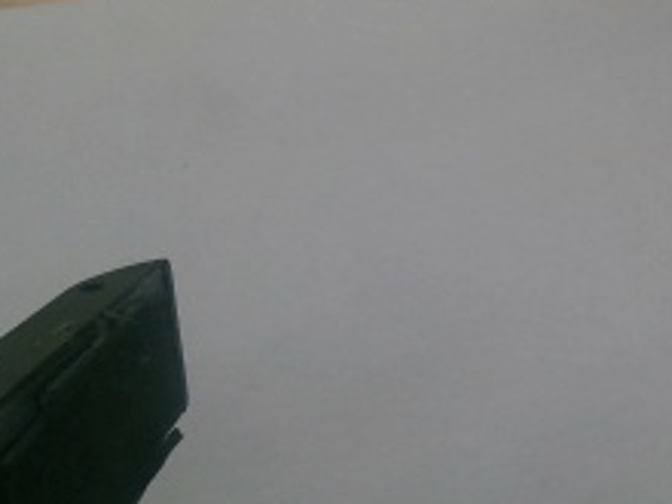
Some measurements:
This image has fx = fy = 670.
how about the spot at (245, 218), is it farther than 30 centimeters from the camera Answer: No.
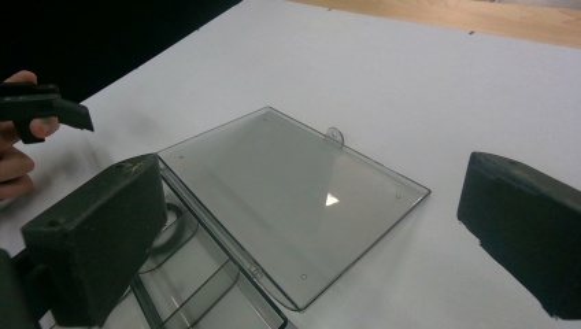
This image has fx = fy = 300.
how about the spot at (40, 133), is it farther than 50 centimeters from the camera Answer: No.
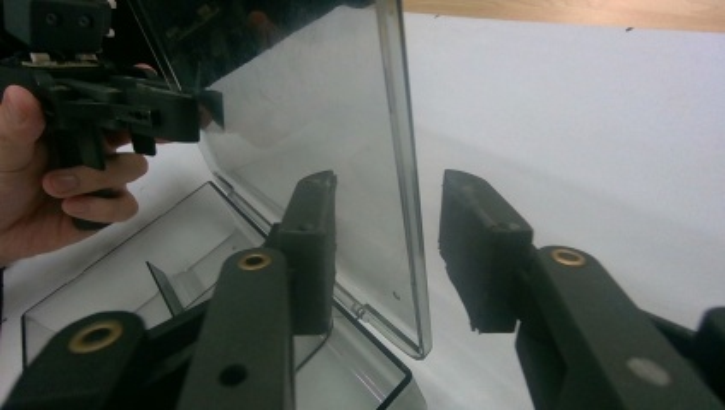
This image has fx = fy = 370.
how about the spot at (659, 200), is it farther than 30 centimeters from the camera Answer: No.
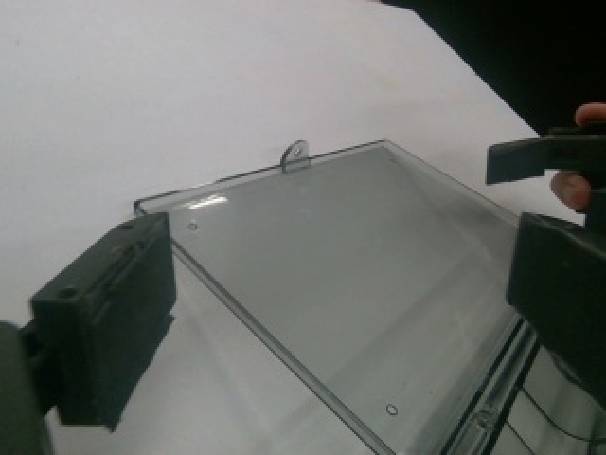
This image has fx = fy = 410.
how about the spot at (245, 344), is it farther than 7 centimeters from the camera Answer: Yes.
